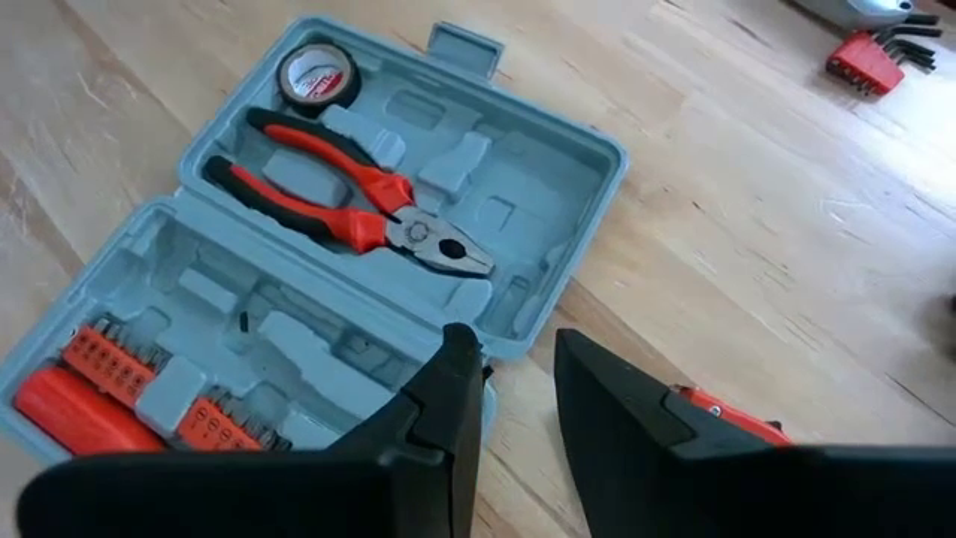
Question: When listing objects in order starting from the image's left edge, does the tape roll come after or before the gripper?
Answer: before

Question: If y coordinates were measured upward from the bottom edge of the photo, which of the tape roll or the red tool handle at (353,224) would have the smaller y?
Answer: the red tool handle

Question: In pixel coordinates where y counts downward from the top row, which of the tape roll or the red tool handle has the smaller y value?
Answer: the tape roll

Question: For the slowest grab of the tape roll, should the gripper parked at the right or left edge of the picture be used?
Answer: right

